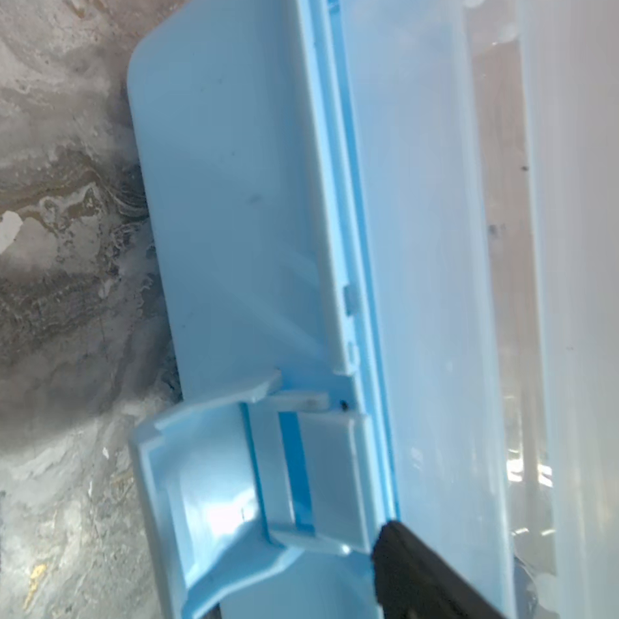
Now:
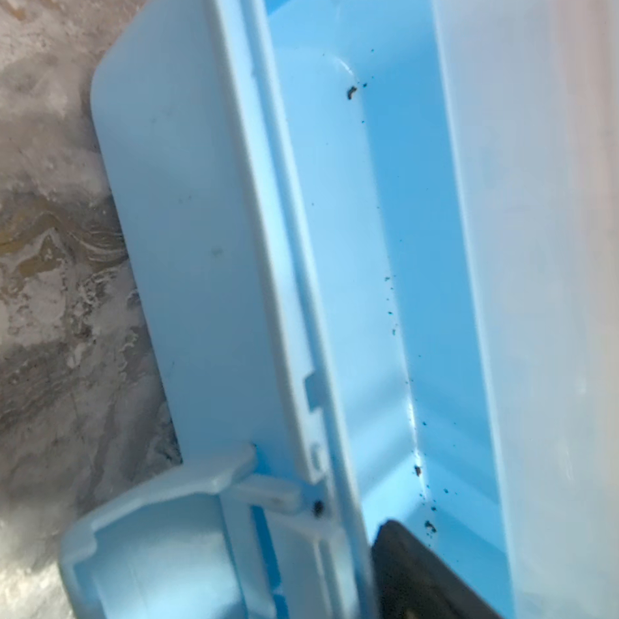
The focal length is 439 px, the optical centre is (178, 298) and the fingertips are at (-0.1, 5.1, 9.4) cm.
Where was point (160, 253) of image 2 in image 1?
[183, 211]
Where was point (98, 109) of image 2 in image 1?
[132, 94]
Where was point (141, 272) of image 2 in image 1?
[162, 225]
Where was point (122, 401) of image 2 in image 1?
[138, 332]
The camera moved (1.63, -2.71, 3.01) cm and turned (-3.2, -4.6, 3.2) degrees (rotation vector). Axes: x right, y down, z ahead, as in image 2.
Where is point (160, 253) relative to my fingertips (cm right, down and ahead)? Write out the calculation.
Match in image 1: (183, 211)
Lens distortion: small
Corrected for the turn = (183, 211) rotated by (3.2, 4.6, -3.2) degrees = (213, 184)
Disparity in y = 184 - 253 = -69 px
Pixels from centre = 184 - 298 = -114 px
Depth = (focal length · move down - pixels from centre · move ahead) / disparity = (439 · (-2.71) - (-114) · 3.01) / (-69) = (-1189.69 - (-343.14)) / (-69) = -846.55 / (-69) = 12.3 cm
Right of the camera = (x - centre x) · depth / focal length = (160 - 178) · 12.3 / 439 = -0.5 cm
Down from the camera = (y - centre y) · depth / focal length = (253 - 298) · 12.3 / 439 = -1.3 cm
Offset = (right, down, depth) - fingertips = (-0.5, -1.3, 12.3) - (-0.1, 5.1, 9.4) = (-0.4, -6.4, 2.9) cm
Between the fingers? no
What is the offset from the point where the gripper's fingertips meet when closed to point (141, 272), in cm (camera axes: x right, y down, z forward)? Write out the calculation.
Match in image 1: (162, 225)
Lens distortion: small
Corrected for the turn = (162, 225) rotated by (3.2, 4.6, -3.2) degrees = (192, 200)
Disparity in y = 200 - 272 = -72 px
Pixels from centre = 200 - 298 = -98 px
Depth = (focal length · move down - pixels from centre · move ahead) / disparity = (439 · (-2.71) - (-98) · 3.01) / (-72) = (-1189.69 - (-294.98)) / (-72) = -894.71 / (-72) = 12.4 cm
Right of the camera = (x - centre x) · depth / focal length = (141 - 178) · 12.4 / 439 = -1.0 cm
Down from the camera = (y - centre y) · depth / focal length = (272 - 298) · 12.4 / 439 = -0.7 cm
Offset = (right, down, depth) - fingertips = (-1.0, -0.7, 12.4) - (-0.1, 5.1, 9.4) = (-0.9, -5.8, 3.0) cm
Between the fingers? no
